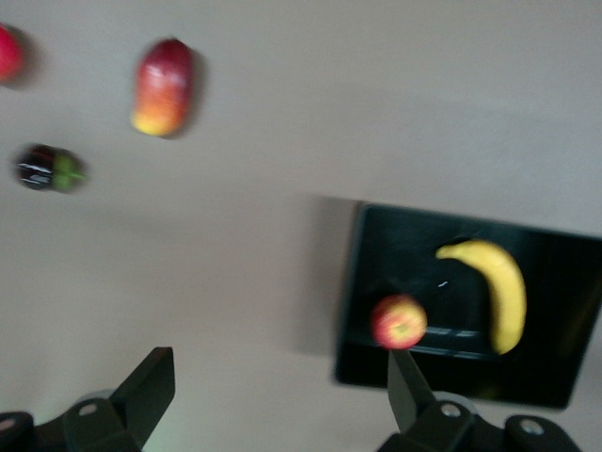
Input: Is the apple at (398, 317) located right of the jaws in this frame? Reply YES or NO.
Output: YES
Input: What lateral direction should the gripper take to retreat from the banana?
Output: left
